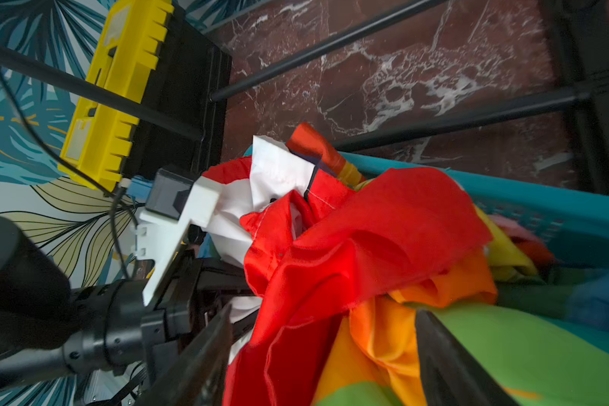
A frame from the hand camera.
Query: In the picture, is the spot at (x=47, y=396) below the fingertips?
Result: yes
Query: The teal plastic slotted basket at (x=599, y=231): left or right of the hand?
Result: right
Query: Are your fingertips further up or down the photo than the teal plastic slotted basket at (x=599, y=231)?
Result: down
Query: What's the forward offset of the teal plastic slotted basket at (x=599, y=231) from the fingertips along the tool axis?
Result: 6.0 cm
